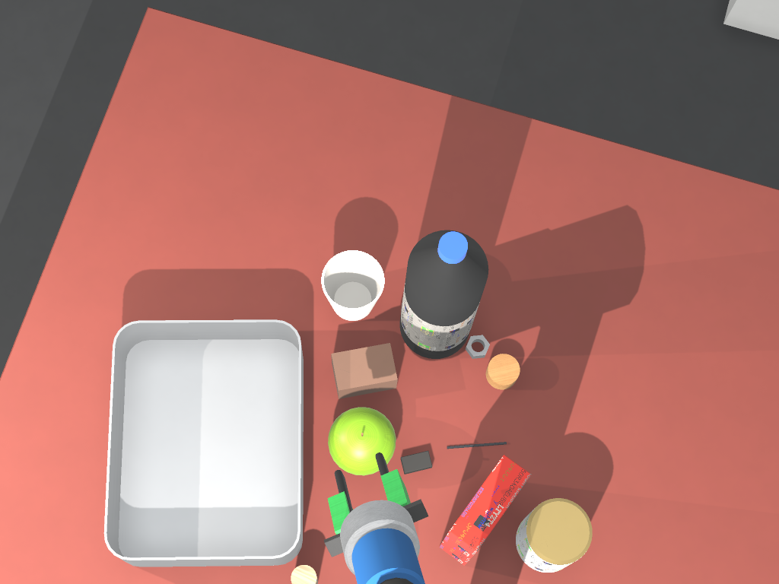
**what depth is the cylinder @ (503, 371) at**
Roughly 1.64 metres.

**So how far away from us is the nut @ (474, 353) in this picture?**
Roughly 1.66 metres.

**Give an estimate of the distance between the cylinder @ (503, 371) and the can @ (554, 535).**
Roughly 0.23 metres.

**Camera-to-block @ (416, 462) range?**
Roughly 1.62 metres.

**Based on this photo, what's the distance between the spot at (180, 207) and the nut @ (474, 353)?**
Roughly 0.42 metres.

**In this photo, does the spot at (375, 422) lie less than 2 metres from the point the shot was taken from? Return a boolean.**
True

